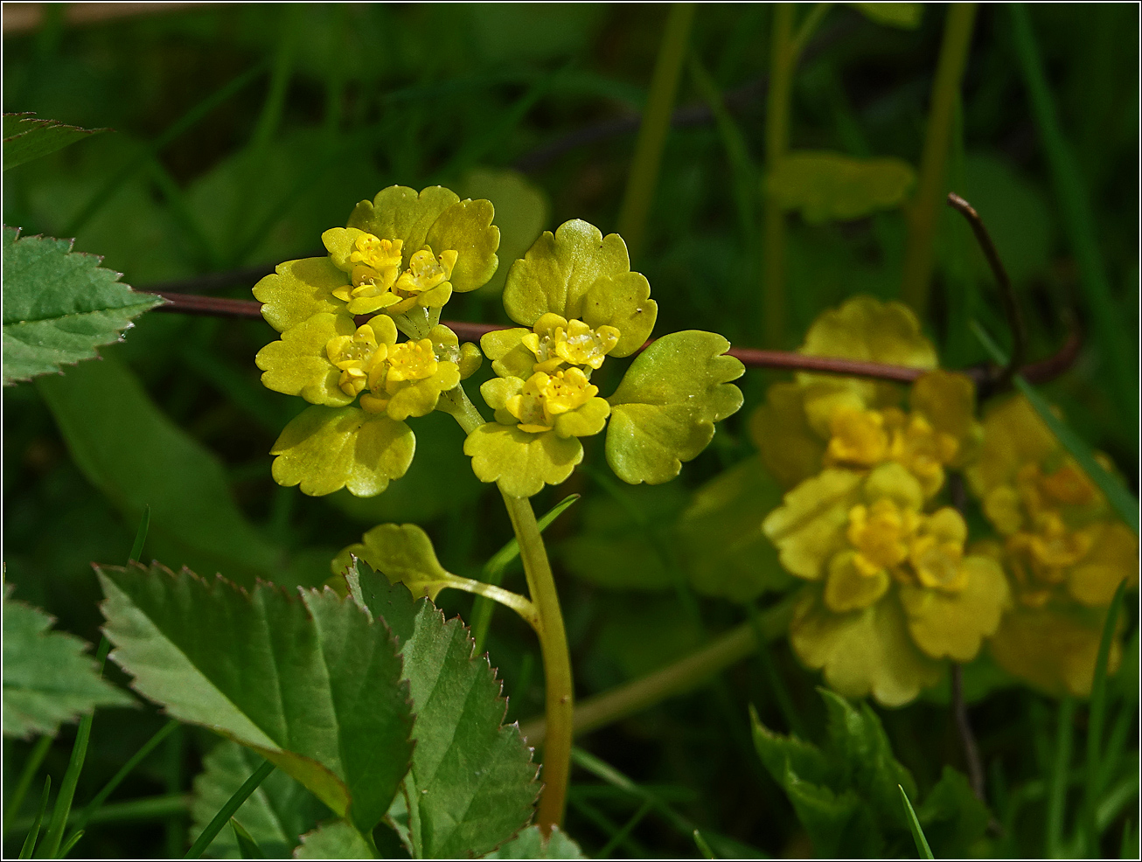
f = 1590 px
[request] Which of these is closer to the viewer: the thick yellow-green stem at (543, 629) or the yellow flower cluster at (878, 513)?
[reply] the thick yellow-green stem
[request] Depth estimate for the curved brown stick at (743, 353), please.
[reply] 15.5 centimetres
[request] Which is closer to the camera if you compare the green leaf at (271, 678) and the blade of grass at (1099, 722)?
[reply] the green leaf
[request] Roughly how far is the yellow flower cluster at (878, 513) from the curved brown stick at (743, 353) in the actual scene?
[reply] 2.1 centimetres
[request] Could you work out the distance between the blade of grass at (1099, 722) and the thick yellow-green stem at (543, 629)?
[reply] 5.7 centimetres
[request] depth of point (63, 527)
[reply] 19.0 centimetres
